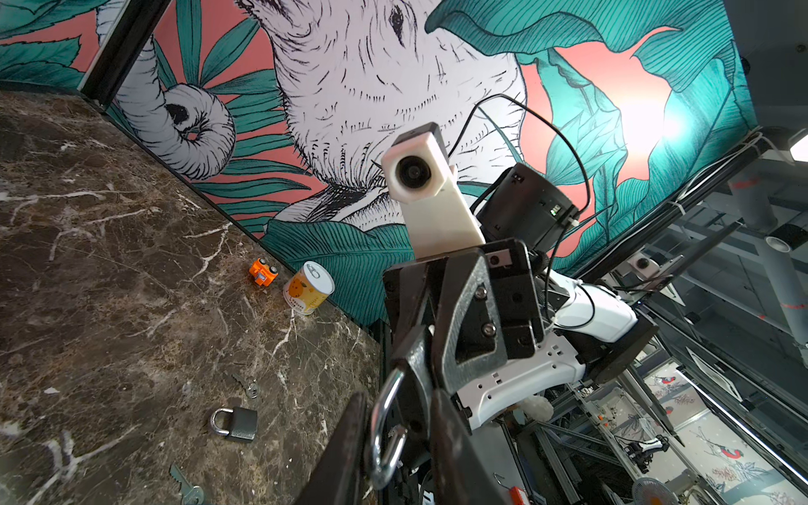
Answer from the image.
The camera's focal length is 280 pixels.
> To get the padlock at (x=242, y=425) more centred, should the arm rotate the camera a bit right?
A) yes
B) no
B
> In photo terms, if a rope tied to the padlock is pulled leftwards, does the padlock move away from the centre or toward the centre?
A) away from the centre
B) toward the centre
A
